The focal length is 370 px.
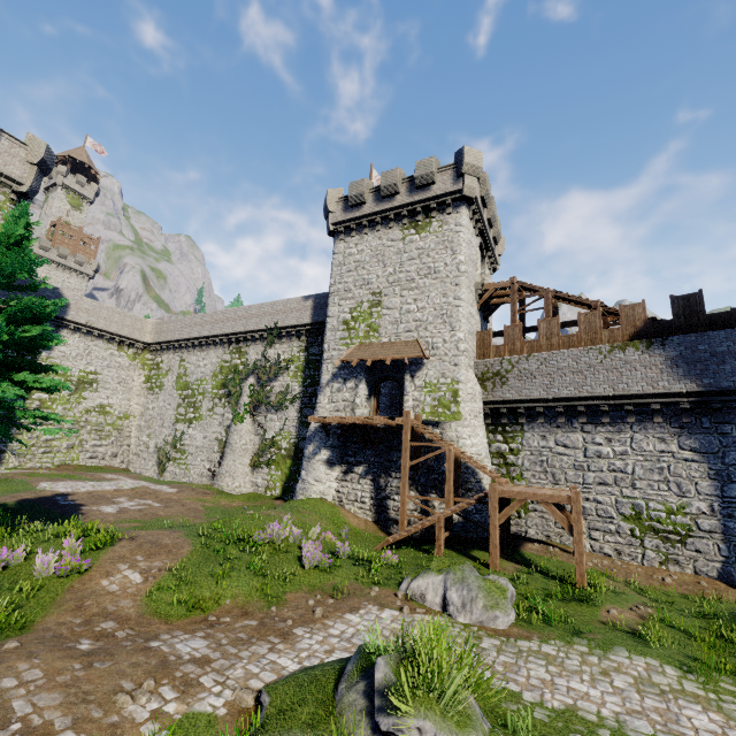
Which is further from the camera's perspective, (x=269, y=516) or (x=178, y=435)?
(x=178, y=435)

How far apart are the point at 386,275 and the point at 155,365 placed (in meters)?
28.5

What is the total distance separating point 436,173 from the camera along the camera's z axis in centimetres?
2400

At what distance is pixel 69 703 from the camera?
575 cm

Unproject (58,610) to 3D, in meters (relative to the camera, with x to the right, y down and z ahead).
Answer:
(-7.40, 5.78, 8.78)

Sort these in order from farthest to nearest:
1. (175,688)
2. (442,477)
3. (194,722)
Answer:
(442,477) → (175,688) → (194,722)

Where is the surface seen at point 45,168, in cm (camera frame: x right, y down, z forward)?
(-2245, -1389, 2561)

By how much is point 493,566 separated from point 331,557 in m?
6.22

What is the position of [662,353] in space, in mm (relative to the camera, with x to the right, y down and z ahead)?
(13389, -652, 16703)

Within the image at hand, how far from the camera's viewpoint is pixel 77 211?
6819 centimetres

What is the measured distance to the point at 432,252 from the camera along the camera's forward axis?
23.4 metres

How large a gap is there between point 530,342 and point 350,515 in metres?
14.4

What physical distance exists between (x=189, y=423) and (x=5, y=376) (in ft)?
78.2

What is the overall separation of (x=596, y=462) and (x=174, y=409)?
3515cm

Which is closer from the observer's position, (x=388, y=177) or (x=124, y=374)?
(x=388, y=177)

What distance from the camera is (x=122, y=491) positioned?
2550 centimetres

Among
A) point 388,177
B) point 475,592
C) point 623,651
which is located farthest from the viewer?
point 388,177

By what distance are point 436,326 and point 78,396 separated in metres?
33.7

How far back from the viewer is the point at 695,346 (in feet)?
52.5

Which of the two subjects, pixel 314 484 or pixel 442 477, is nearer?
pixel 442 477

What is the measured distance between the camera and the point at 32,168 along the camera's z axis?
979 inches

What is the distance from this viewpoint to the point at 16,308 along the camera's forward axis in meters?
11.5

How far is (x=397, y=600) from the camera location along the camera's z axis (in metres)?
11.3
